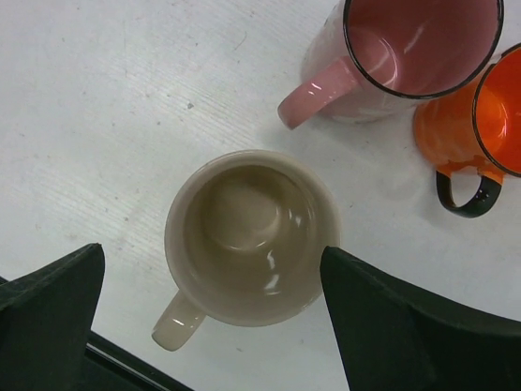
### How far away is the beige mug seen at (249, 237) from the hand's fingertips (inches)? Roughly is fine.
Approximately 7 in

